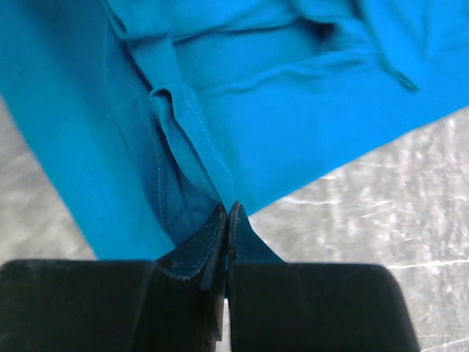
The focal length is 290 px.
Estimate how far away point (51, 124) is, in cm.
18.3
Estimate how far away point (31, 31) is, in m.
0.173
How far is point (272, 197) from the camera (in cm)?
25.1
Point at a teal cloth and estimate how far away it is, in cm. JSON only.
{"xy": [158, 110], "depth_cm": 17.6}
